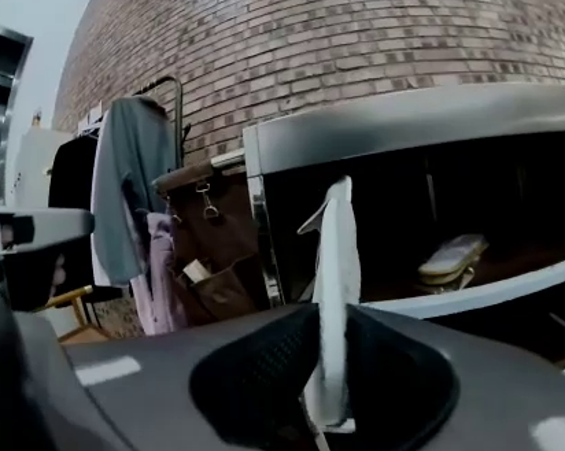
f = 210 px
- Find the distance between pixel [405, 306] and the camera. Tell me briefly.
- Estimated at 10.7 inches.
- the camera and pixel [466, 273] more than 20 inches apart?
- No.
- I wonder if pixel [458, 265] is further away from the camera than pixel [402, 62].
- No.
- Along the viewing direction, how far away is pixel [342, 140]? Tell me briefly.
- The camera is 9.4 inches from pixel [342, 140].
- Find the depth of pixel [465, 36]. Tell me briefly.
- Around 16.4 inches.
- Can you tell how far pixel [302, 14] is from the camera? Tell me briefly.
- 25.3 inches or so.
